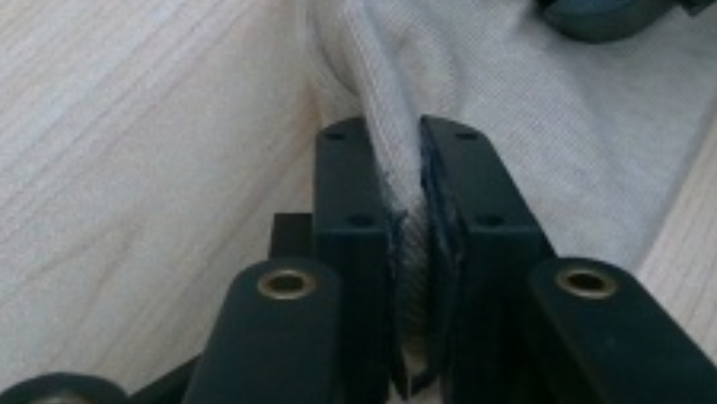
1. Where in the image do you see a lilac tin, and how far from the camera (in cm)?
There isn't a lilac tin in this view.
